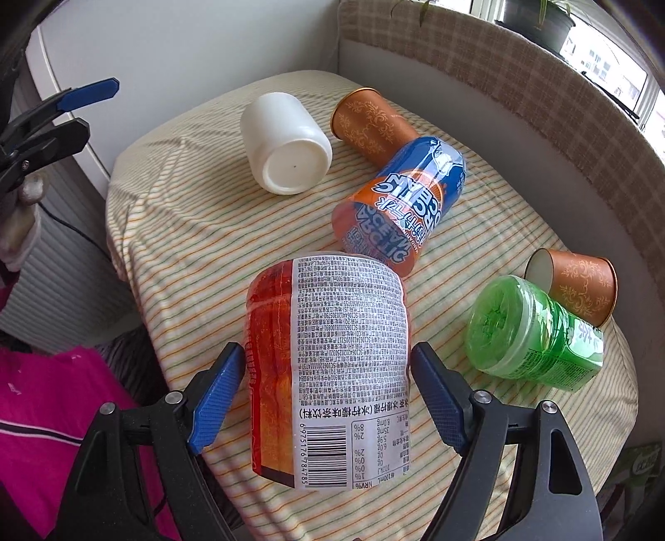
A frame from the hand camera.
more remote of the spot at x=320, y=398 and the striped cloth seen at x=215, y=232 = striped cloth seen at x=215, y=232
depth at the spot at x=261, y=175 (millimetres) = 194
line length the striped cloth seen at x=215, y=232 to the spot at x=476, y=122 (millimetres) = 424
